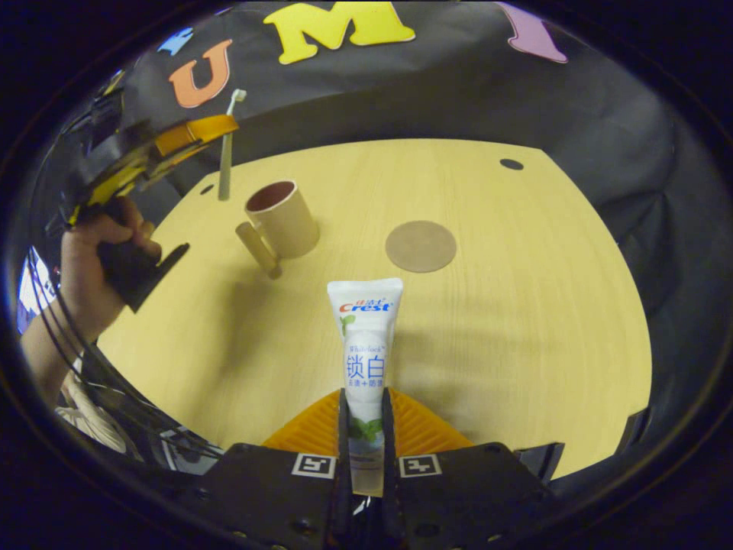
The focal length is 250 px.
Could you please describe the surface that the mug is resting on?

The mug is resting on a light wood-coloured tabletop.

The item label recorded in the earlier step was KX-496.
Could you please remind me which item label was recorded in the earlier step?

The item label recorded in the earlier step was KX-496.

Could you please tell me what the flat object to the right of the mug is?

A round brown coaster

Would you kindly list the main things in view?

There is a toothpaste tube, a mug, a toothbrush, a round coaster, a hand holding a gripper, and some colourful letters.

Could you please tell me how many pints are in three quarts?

There are six pints in three quarts.

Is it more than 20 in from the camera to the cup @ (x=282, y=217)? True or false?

false

